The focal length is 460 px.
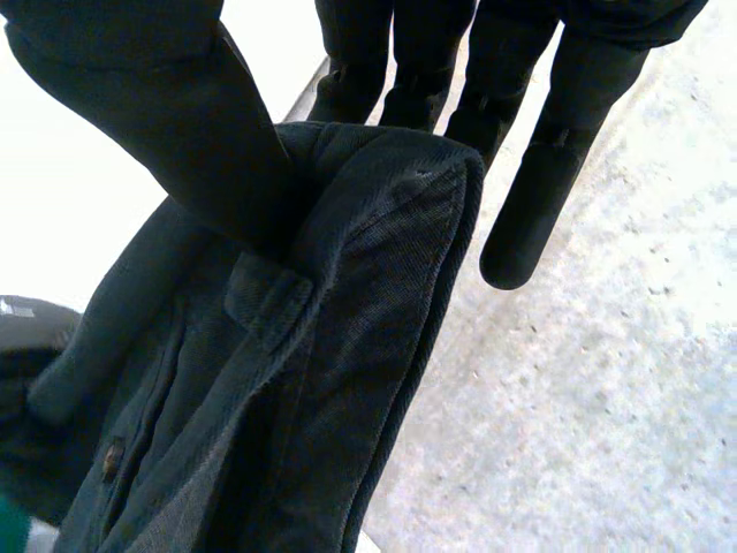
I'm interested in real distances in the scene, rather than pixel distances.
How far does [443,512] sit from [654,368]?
1.225ft

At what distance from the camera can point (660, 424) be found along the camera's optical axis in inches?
23.85

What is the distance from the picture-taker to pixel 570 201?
70.2 cm

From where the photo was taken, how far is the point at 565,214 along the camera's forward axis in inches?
27.63

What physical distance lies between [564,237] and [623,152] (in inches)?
6.10

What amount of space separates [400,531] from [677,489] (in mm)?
398

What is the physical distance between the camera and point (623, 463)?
2.016 feet

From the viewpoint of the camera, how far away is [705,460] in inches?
22.85

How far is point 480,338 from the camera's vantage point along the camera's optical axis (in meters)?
0.721

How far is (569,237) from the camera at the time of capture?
693 mm

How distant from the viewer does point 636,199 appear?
664mm

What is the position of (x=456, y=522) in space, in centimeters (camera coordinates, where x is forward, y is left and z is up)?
(68.6, -14.0, -38.0)

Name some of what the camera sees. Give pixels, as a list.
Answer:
- shirt [311,369]

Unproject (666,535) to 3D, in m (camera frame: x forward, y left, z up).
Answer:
(0.584, -0.392, -0.341)

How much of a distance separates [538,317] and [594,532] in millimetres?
302
